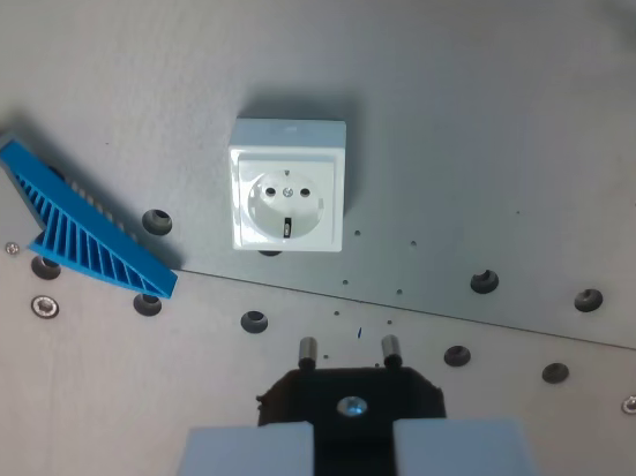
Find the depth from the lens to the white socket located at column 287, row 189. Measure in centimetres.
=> 37.1 cm
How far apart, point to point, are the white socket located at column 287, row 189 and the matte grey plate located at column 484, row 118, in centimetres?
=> 11.6 cm
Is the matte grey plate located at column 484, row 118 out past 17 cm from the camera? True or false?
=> true
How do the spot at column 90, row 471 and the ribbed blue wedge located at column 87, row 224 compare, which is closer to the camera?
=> the ribbed blue wedge located at column 87, row 224
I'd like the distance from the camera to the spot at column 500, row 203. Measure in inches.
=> 16.1 in
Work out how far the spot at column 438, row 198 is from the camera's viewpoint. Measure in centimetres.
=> 40.9 cm
